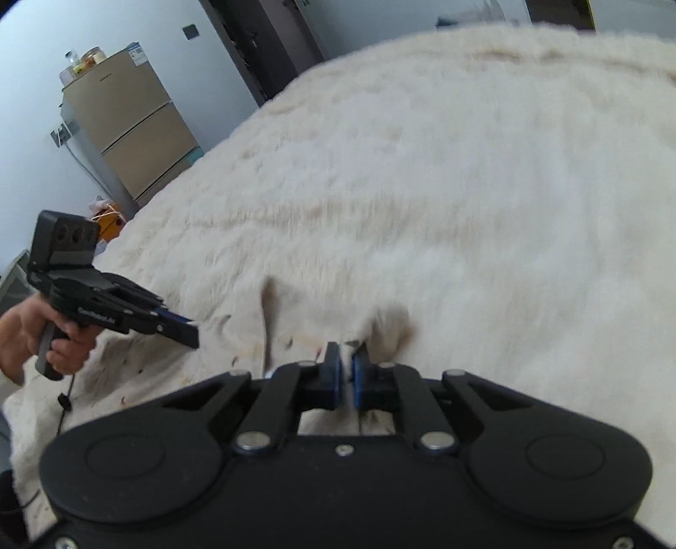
1. How far into the scene is the surface at <343, 303>, counting from the camera?
A) 23.2 centimetres B) 33.6 centimetres
A)
2. what's the real distance the surface at <304, 126> to the surface at <268, 337>
A) 117.9 centimetres B) 54.0 centimetres C) 24.8 centimetres
B)
3. What's the distance from my viewpoint to the surface at <135, 300>?
A) 14.9 centimetres B) 26.5 centimetres
B)
4. The surface at <338, 44> is further than the surface at <304, 126> by how much?
A) 156.7 centimetres B) 279.0 centimetres
A)
5. The surface at <216, 167> and the surface at <422, 13>: which of them is farther from the lens?
A) the surface at <216, 167> B) the surface at <422, 13>
B)
6. Quick one: depth of the surface at <268, 337>?
A) 23.2 centimetres B) 37.8 centimetres
A)
